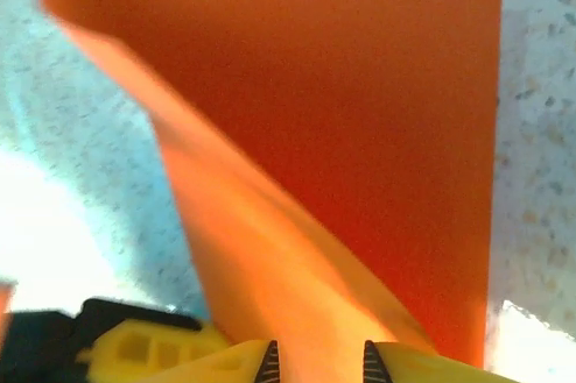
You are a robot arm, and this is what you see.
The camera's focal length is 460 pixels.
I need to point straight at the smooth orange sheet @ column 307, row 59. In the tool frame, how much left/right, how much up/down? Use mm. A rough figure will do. left by 3mm and up by 53mm
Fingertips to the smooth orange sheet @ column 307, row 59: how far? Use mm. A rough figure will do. 67mm
